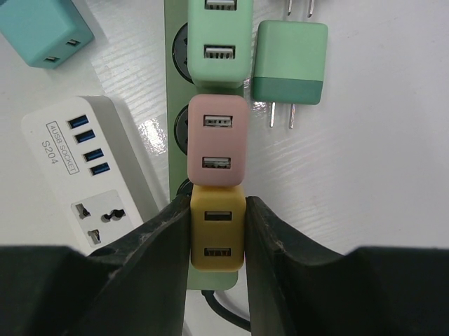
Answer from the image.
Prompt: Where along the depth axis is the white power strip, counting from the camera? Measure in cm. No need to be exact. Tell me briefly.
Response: It's 17 cm away.

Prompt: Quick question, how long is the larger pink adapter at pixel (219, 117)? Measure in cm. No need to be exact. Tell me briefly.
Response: I'd say 4 cm.

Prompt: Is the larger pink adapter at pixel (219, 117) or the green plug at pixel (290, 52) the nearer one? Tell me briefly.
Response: The larger pink adapter is in front.

